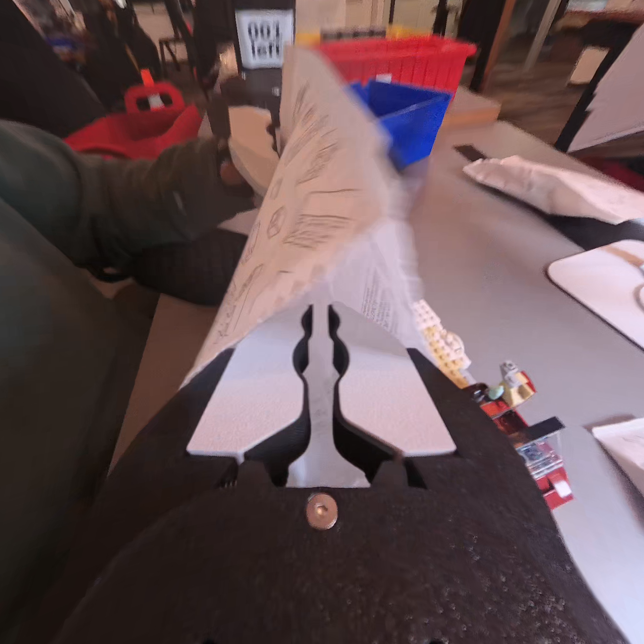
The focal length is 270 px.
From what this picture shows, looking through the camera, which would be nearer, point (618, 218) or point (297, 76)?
point (297, 76)

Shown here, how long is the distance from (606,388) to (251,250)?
1.059 feet

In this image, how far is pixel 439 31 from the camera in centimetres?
289.4

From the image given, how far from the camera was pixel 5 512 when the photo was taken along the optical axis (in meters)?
0.158

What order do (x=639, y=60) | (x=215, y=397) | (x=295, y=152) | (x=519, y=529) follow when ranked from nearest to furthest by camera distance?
(x=519, y=529)
(x=215, y=397)
(x=295, y=152)
(x=639, y=60)

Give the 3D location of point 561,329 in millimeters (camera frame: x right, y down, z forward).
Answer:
(251, 8, 283)

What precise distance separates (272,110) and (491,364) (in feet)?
0.931

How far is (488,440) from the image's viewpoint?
2.59 inches

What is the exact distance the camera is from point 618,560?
0.170m

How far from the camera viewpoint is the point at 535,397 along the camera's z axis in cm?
23.8

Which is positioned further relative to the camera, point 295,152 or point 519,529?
point 295,152

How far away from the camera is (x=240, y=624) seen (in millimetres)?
38

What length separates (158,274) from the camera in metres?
0.334

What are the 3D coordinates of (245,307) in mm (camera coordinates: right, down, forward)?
(-29, -5, 102)

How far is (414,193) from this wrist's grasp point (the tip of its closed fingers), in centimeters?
43.0

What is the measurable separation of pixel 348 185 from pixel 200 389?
0.078m

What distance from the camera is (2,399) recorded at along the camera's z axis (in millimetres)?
169

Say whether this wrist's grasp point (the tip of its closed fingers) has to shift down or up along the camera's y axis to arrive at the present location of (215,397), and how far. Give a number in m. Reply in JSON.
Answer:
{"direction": "down", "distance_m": 0.030}

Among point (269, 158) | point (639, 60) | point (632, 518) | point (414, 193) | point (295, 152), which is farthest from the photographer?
point (414, 193)

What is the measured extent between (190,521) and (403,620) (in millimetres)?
37

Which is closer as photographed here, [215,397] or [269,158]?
[215,397]

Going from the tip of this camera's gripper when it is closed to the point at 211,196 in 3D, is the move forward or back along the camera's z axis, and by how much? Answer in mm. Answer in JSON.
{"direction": "forward", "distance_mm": 148}

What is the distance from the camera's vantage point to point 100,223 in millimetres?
315

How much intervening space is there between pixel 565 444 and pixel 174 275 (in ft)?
1.377

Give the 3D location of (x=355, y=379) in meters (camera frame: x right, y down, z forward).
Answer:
(0.010, 0.018, 0.083)

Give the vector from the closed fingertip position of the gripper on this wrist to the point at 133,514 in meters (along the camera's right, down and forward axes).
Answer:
(-0.036, 0.046, -0.092)

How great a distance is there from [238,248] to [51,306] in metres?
0.197
